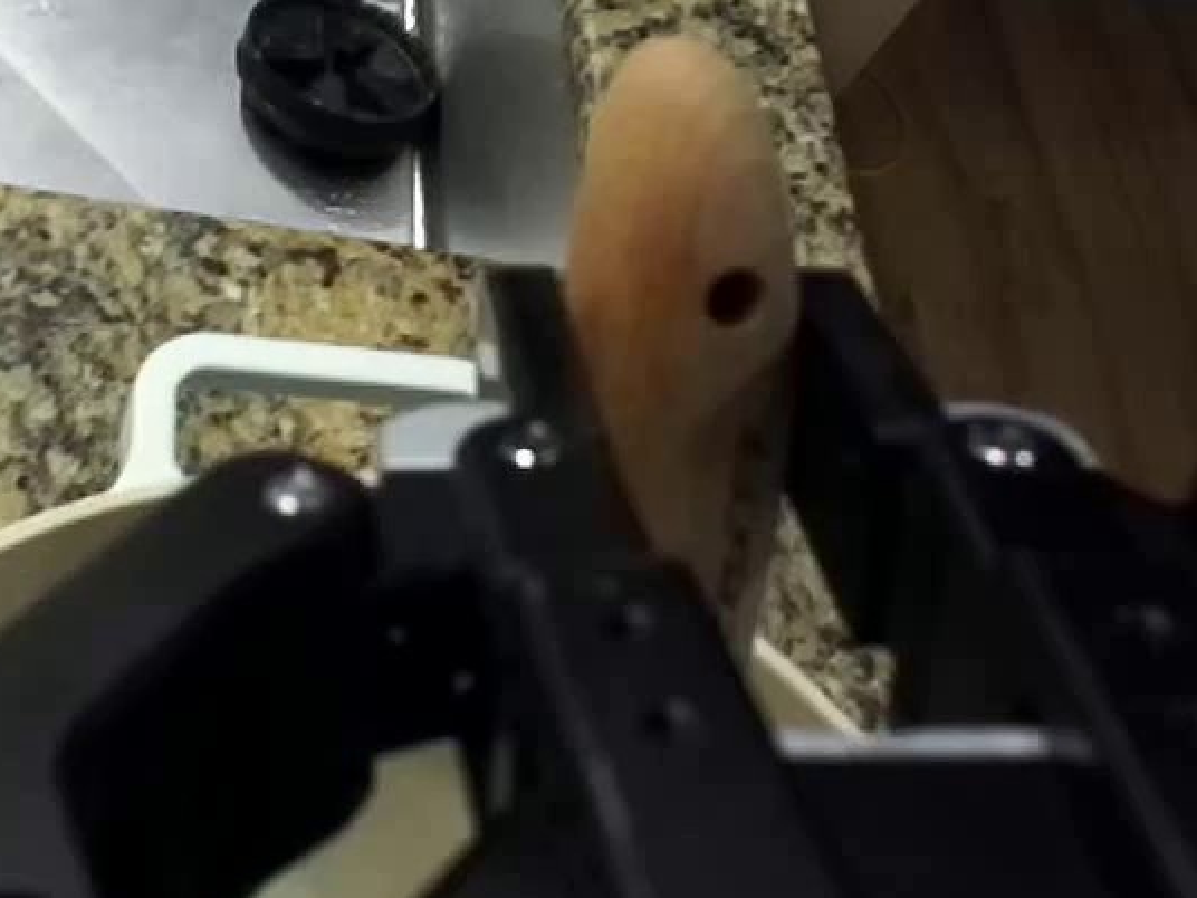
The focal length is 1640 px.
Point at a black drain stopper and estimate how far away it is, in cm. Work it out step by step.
Pixel: (333, 65)
Edge pixels: (242, 32), (428, 124)
Size in pixels = √((428 - 242)² + (124 - 32)²) = 208 px
Real size ≈ 8.6 cm
Depth = focal length · real size / size in pixels = 1640 · 8.6 / 208 = 67.8 cm
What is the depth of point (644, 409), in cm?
15.8
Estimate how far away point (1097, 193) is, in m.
1.912
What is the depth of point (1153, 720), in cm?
9.4
